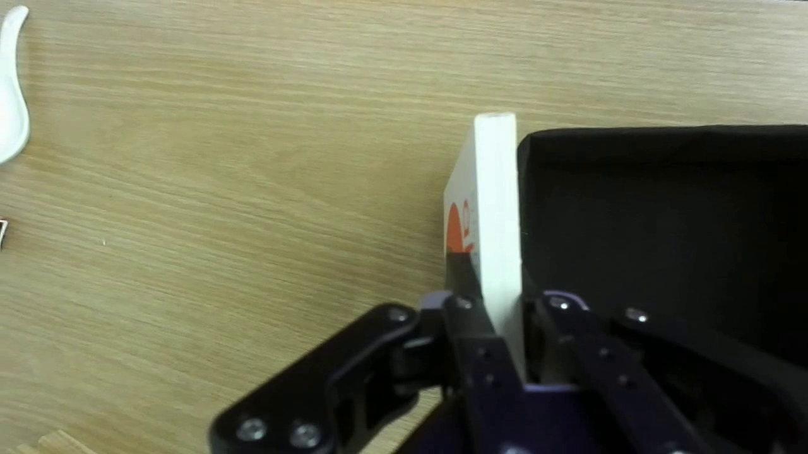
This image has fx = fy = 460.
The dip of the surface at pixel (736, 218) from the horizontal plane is 3 deg.
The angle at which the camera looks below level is 77 deg.
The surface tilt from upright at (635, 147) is 4 deg.
